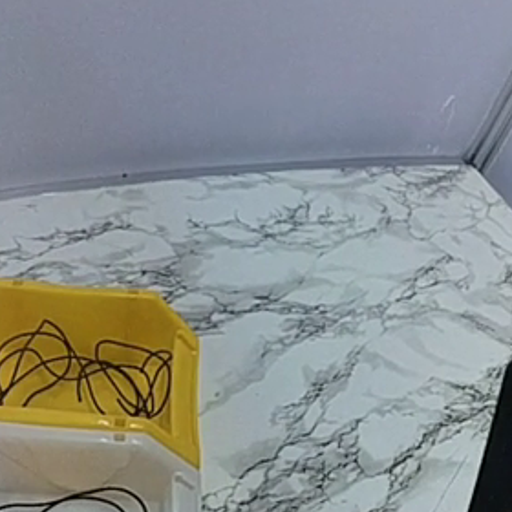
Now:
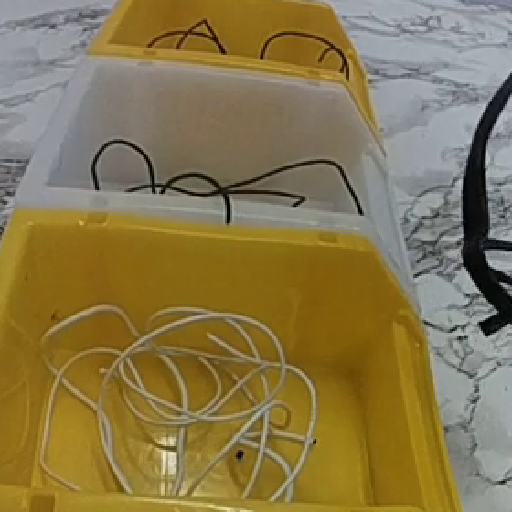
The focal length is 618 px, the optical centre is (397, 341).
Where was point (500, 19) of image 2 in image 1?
[378, 188]
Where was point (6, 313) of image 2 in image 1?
out of view
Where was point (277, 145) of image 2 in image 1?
[101, 474]
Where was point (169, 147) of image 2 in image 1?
[16, 474]
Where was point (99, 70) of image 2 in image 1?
out of view
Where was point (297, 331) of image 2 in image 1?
out of view
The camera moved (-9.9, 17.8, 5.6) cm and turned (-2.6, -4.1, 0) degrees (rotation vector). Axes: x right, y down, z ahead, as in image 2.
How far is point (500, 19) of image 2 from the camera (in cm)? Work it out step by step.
Same point in image 1: (378, 188)
Lens distortion: too large to triangulate
Estimated depth ≈ 70.5 cm
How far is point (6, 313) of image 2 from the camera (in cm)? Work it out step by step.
Same point in image 1: out of view, so can't triangulate
Estimated depth ≈ 17.3 cm
